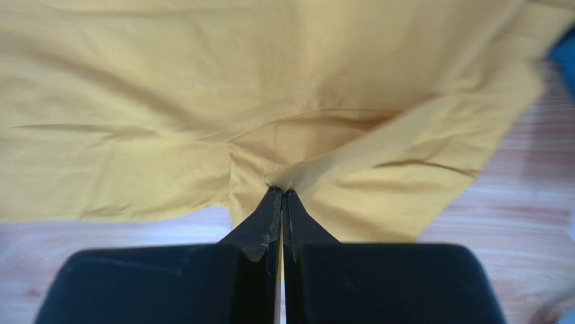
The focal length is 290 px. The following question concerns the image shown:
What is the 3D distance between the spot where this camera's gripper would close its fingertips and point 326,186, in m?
0.108

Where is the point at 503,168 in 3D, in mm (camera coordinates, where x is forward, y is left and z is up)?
(236, -181, -6)

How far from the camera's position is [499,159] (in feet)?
0.763

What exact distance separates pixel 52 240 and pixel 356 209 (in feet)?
1.047

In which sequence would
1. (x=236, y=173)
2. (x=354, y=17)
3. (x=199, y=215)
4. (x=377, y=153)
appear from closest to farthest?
(x=354, y=17) < (x=377, y=153) < (x=236, y=173) < (x=199, y=215)

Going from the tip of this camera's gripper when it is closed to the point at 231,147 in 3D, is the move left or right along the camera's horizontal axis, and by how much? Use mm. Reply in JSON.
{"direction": "left", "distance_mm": 43}

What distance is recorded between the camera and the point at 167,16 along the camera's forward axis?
20.4 cm

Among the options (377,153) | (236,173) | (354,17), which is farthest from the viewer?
(236,173)

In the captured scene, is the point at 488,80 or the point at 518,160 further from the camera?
the point at 518,160

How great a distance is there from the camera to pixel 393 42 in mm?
201

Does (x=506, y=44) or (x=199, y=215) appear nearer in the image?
(x=506, y=44)

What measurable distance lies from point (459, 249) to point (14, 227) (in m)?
0.411

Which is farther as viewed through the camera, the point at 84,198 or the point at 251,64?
the point at 84,198

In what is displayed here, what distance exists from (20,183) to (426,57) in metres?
0.375

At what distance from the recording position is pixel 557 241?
0.263 m

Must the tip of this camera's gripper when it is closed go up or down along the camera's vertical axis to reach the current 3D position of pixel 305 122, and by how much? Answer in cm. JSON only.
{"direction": "up", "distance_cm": 4.8}

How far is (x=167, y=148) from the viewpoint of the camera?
0.818 ft

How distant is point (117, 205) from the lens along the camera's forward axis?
28.0 centimetres

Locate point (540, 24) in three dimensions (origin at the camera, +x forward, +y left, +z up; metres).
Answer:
(0.190, -0.170, 0.091)

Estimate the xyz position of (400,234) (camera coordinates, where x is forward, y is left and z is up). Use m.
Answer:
(0.268, -0.108, -0.068)

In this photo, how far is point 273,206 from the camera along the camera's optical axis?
0.374ft

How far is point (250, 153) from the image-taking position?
0.802ft

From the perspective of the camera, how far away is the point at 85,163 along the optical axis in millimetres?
262

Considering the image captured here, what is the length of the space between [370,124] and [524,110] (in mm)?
114

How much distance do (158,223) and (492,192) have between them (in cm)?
30.8

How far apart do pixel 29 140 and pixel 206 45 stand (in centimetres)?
18.8

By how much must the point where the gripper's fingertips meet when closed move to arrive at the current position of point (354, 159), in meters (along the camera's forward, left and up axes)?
(0.083, -0.057, 0.018)
